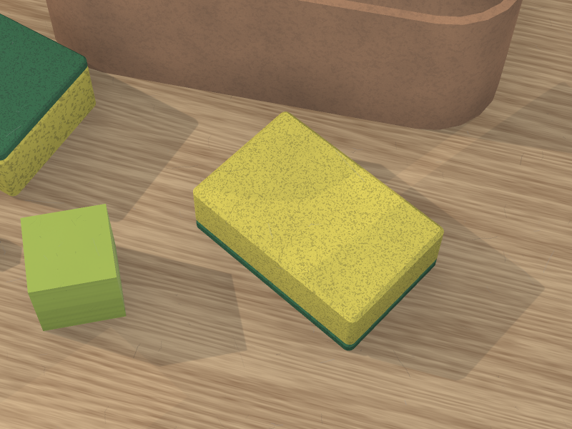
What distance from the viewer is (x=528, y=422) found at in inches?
20.52

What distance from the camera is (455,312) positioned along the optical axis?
550 mm

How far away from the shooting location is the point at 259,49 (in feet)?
1.899

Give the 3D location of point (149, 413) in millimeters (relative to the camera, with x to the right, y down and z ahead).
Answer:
(-63, 93, 521)

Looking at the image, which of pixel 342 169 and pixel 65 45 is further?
pixel 65 45

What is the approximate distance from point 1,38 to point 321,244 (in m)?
0.204

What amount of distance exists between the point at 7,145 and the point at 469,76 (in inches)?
9.23

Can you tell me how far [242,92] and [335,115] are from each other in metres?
0.053

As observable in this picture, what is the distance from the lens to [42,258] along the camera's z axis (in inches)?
20.35

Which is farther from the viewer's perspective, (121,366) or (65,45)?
(65,45)

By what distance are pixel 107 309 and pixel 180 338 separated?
0.038 meters

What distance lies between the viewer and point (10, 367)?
20.96 inches

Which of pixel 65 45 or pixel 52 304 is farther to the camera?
pixel 65 45

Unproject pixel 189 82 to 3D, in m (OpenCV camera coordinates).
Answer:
(-0.053, -0.073, 0.616)

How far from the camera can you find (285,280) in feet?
1.751

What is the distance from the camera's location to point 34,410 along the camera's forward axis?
52.1 centimetres

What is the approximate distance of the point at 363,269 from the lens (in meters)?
0.523
